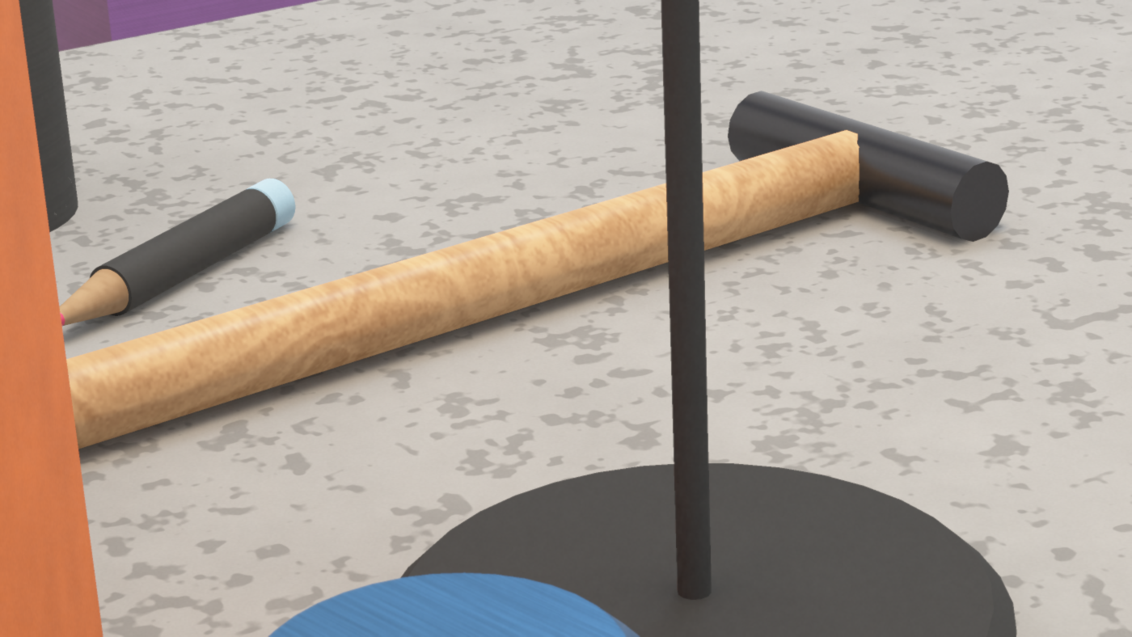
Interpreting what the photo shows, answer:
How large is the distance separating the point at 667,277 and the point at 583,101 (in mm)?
196

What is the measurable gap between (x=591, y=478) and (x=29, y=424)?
6.55 inches

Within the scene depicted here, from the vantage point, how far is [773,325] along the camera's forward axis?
0.717 meters

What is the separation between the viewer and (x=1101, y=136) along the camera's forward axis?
0.871 meters

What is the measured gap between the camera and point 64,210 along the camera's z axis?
0.829m

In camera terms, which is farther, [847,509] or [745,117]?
[745,117]

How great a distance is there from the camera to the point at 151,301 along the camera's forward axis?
2.484 feet

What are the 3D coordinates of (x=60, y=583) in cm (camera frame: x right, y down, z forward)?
(-10.3, 5.4, 48.4)

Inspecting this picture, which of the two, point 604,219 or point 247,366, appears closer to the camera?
point 247,366

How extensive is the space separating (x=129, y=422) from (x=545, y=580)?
0.165 meters

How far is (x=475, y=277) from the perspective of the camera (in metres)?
0.711

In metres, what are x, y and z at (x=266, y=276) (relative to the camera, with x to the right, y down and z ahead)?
(-0.097, -0.014, 0.774)

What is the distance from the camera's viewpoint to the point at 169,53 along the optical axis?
1.029 meters

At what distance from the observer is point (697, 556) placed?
52.2cm

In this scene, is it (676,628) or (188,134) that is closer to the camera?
(676,628)

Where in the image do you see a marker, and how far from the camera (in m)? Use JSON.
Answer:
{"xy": [180, 252], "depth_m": 0.761}

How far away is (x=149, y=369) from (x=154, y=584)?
89 millimetres

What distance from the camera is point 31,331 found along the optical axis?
470 millimetres
